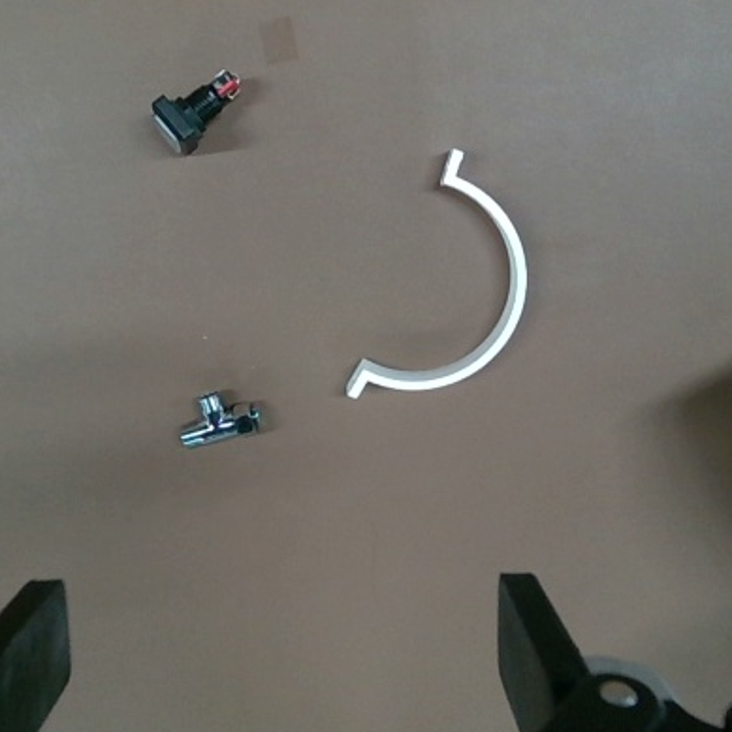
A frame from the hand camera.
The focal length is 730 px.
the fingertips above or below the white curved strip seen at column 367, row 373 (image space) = below
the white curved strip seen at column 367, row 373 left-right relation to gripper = right
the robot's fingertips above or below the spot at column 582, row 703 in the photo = above
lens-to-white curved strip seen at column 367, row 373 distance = 536 millimeters
